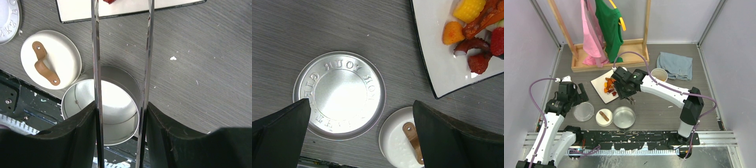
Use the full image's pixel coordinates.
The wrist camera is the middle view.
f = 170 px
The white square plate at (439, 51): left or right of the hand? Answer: right
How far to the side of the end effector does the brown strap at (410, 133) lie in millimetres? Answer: Looks like 76 mm right.
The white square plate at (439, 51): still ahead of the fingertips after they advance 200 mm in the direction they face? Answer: No
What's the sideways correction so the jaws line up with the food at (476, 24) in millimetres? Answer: Best guess: 160 mm right.
